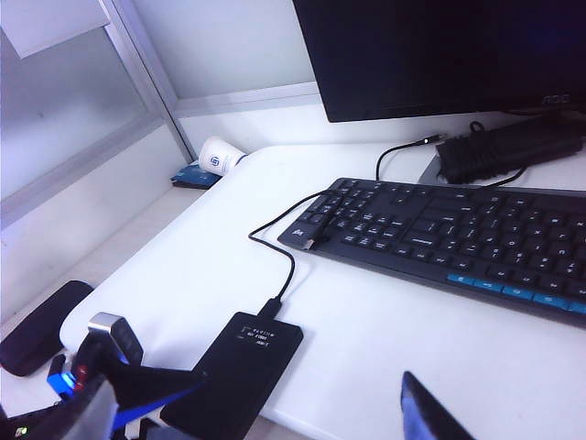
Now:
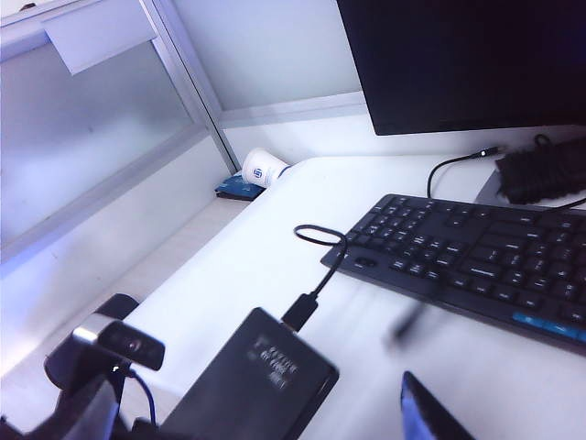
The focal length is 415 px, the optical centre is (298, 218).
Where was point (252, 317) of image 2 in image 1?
moved
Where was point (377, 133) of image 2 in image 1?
[330, 120]
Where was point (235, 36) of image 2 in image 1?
[191, 24]
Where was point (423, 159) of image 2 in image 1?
[372, 146]
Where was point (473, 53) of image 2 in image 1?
[414, 44]
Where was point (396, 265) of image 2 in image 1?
[347, 239]
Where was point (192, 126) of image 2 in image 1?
[147, 114]
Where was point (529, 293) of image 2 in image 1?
[462, 257]
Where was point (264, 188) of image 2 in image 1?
[220, 176]
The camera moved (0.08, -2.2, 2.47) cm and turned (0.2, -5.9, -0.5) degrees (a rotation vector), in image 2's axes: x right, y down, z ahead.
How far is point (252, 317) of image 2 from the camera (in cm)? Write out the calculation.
In image 1: it moved, so can't triangulate
Depth by eye ≈ 29.5 cm
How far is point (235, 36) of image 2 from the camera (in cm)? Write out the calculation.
In image 1: (191, 24)
Lens distortion: small
With the camera's turn undone = (191, 24) rotated by (-0.2, 5.9, 0.5) degrees = (237, 29)
Disparity in y = 29 - 36 = -7 px, too small to triangulate
Depth by eye ≈ 73.4 cm
